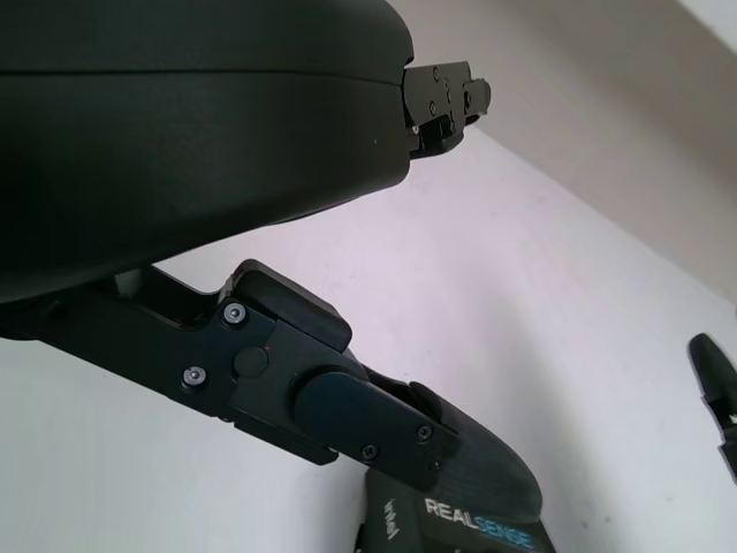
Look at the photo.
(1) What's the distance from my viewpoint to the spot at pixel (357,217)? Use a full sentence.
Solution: The spot at pixel (357,217) sits 33.7 centimeters from the camera.
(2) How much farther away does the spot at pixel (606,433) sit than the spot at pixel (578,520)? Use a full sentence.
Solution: From the viewpoint, the spot at pixel (606,433) is farther than the spot at pixel (578,520) by approximately 4.9 centimeters.
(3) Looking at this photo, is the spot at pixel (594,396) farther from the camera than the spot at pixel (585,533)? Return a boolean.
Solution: True
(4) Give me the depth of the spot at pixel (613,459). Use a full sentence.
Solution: From the lens, the spot at pixel (613,459) is about 34.8 centimeters away.
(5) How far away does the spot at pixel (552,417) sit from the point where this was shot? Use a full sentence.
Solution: The range from the camera to the spot at pixel (552,417) is 34.0 centimeters.
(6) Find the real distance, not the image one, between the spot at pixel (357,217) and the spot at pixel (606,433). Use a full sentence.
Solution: Measured point to point, the spot at pixel (357,217) and the spot at pixel (606,433) are 26.0 centimeters apart.
